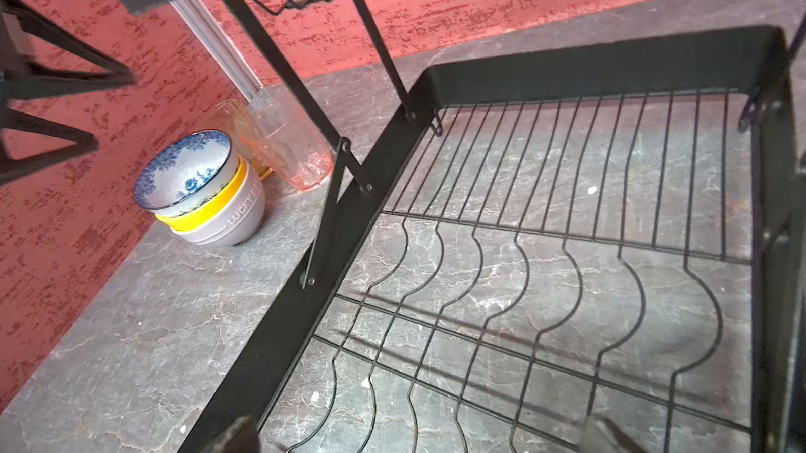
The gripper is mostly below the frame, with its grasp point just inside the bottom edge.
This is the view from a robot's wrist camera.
To bring the tool in line with the yellow bowl at 187,222, nudge it left.
Compared with the jaws, the dish rack at 551,264 is off to the right.
